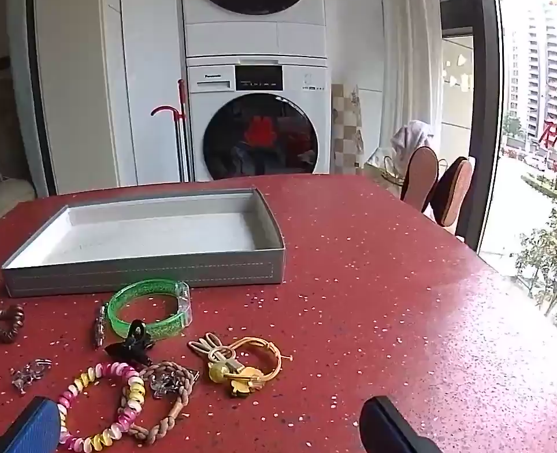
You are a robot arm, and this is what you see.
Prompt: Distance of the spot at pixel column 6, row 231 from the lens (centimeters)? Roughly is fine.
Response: 48 centimeters

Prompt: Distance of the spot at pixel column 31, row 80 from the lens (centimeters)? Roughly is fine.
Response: 101 centimeters

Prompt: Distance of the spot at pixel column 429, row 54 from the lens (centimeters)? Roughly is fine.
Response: 118 centimeters

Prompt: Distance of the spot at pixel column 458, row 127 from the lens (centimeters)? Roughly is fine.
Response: 161 centimeters

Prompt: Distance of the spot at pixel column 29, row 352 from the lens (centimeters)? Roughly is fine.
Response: 22 centimeters

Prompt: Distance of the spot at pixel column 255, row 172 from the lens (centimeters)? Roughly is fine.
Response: 155 centimeters

